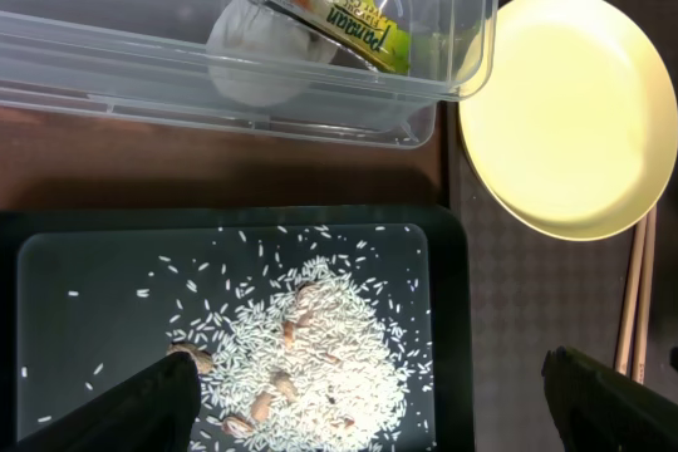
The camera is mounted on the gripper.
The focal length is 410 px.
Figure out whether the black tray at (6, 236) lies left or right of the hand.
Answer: left
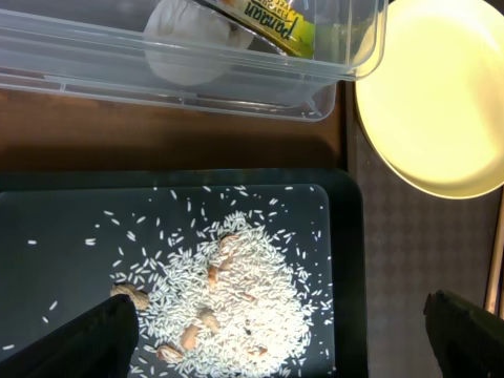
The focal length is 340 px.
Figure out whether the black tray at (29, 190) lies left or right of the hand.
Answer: left
